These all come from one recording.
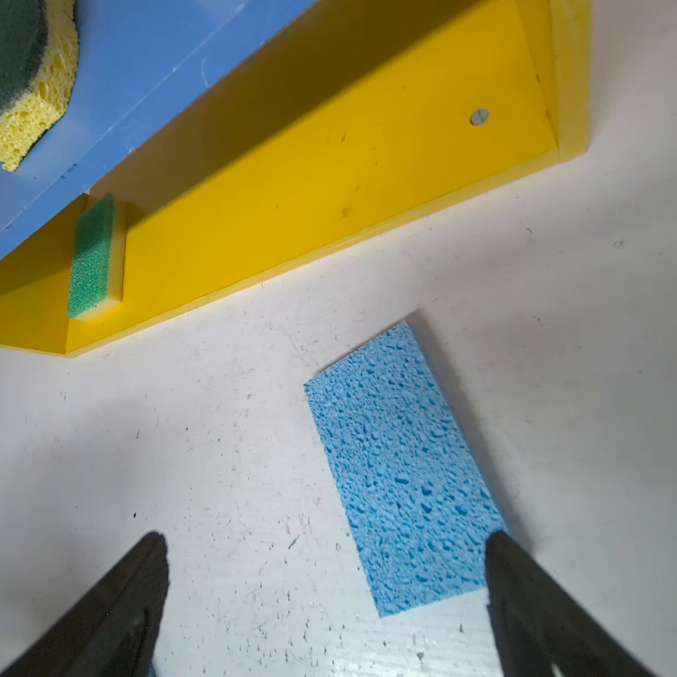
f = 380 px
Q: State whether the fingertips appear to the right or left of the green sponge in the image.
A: Right.
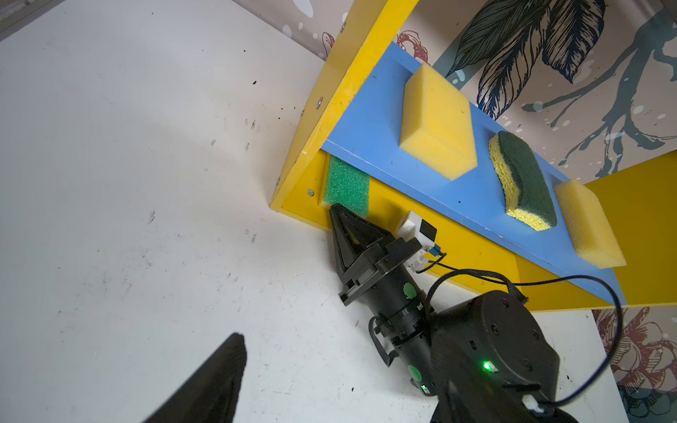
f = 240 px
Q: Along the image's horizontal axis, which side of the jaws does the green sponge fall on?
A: Right.
